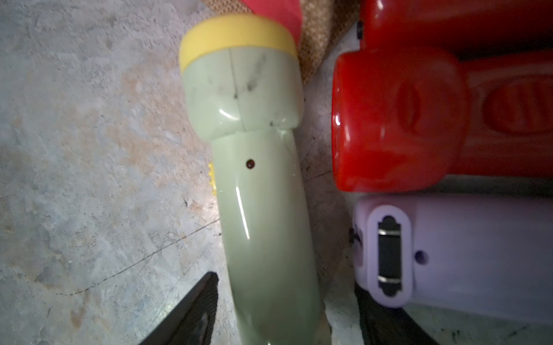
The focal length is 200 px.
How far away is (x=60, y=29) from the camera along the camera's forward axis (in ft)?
0.453

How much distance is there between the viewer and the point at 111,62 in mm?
129

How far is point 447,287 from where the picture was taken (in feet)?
0.204

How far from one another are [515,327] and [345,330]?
0.233 feet

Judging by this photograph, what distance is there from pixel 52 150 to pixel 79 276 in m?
0.084

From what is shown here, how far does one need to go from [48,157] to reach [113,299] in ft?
0.339

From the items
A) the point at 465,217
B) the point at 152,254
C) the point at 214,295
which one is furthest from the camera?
the point at 152,254

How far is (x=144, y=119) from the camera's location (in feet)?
0.408

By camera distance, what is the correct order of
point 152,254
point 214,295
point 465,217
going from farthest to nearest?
point 152,254, point 214,295, point 465,217

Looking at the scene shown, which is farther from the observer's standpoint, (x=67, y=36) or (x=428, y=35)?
(x=67, y=36)

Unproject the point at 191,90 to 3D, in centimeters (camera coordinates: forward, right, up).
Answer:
(7.0, -3.0, 2.7)

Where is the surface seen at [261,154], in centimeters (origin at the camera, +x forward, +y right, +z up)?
(7.0, -0.5, 0.6)

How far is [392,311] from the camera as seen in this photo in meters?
0.068

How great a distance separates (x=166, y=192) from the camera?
0.401 feet

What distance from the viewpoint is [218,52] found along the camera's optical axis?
0.065 meters

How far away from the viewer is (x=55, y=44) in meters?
0.139

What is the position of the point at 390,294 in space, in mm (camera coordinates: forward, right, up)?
(62, 37, -37)

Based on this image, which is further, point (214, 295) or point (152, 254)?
point (152, 254)

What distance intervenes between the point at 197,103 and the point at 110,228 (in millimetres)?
118

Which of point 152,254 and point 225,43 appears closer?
point 225,43

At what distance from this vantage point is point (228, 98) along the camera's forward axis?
6.5 centimetres

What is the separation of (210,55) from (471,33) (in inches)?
3.40

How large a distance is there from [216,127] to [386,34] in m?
0.067
